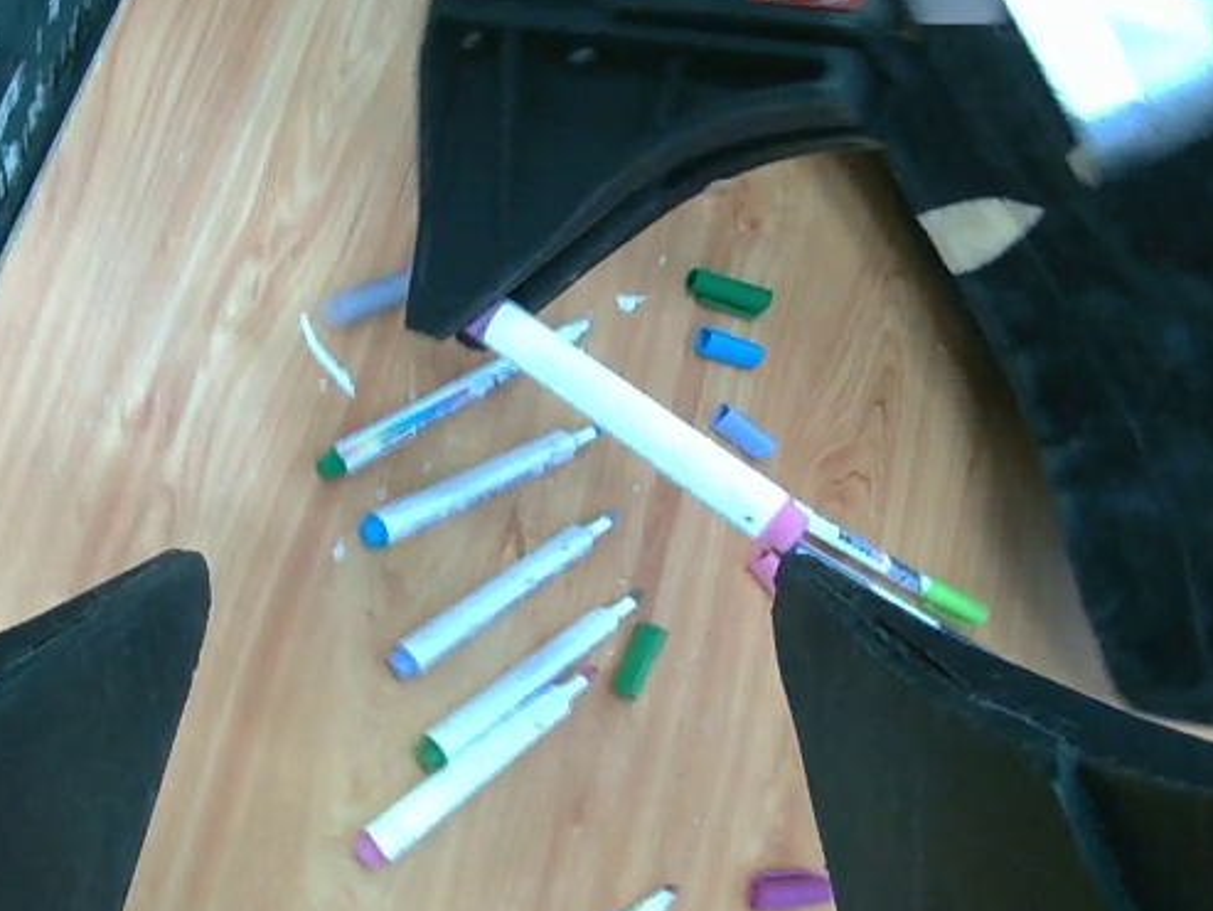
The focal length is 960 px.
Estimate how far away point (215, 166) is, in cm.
34.7
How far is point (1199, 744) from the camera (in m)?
0.077
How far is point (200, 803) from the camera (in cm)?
31.6
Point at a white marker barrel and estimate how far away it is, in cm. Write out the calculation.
Position in the image: (444, 791)
Edge pixels: (360, 861), (583, 675)
Apparent size = √((583 − 360)² + (861 − 675)²) = 290 px
Real size ≈ 10.6 cm
Distance from the camera = focal length × real size / apparent size = 960 × 10.6 / 290 = 35.1 cm
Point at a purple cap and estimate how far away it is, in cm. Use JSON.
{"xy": [776, 890], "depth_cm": 40.0}
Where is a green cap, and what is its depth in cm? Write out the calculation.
Position in the image: (645, 643)
Edge pixels: (620, 696), (655, 625)
Apparent size = √((655 − 620)² + (696 − 625)²) = 79 px
Real size ≈ 3.2 cm
Distance from the camera = focal length × real size / apparent size = 960 × 3.2 / 79 = 38.9 cm
